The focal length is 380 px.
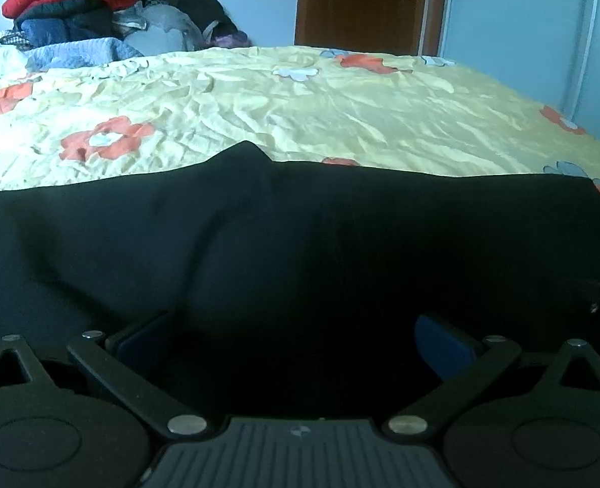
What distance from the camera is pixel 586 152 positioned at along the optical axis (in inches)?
13.95

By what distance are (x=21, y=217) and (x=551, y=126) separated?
1.855 ft

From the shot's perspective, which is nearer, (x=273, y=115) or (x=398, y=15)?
(x=273, y=115)

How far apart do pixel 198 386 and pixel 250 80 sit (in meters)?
0.414

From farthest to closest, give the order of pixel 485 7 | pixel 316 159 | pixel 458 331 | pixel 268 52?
pixel 485 7 > pixel 268 52 > pixel 316 159 > pixel 458 331

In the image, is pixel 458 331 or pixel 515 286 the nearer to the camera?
pixel 458 331

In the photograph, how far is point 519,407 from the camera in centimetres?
6.0

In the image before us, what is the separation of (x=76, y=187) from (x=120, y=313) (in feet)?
0.312

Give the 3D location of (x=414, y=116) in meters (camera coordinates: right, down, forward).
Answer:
(0.123, -0.136, 0.374)

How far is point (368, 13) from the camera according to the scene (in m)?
2.187

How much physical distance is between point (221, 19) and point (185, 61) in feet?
5.793

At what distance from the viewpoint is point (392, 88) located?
44.8 cm

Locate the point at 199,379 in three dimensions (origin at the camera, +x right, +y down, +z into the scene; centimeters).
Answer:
(-3.6, 4.9, 12.7)

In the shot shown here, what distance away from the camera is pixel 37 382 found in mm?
63

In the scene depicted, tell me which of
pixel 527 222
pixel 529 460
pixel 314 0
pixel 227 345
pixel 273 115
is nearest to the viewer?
pixel 529 460

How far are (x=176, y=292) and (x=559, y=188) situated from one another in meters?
0.270

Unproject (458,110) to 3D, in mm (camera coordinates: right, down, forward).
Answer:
(193, -160, 406)

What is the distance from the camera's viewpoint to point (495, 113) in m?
0.413

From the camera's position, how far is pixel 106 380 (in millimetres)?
71

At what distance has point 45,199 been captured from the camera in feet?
0.586

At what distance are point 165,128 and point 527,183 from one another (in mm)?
306

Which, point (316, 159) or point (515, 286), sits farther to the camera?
point (316, 159)

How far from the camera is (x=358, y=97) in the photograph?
0.410m
